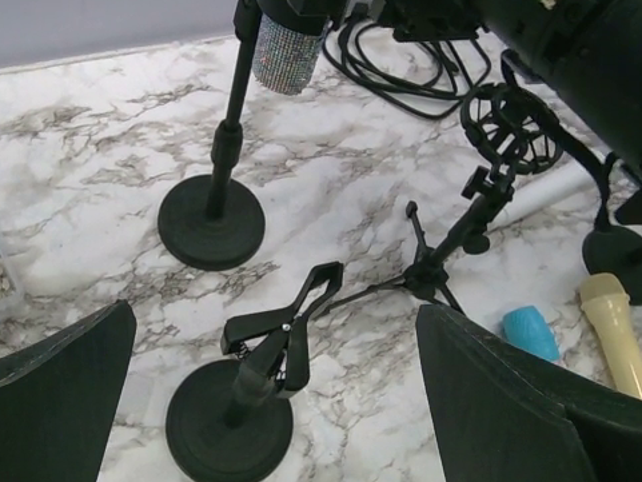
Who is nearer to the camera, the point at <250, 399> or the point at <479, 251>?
point at <250, 399>
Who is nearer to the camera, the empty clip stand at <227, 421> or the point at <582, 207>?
empty clip stand at <227, 421>
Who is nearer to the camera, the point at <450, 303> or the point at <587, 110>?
point at <587, 110>
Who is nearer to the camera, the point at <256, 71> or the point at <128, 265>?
point at <256, 71>
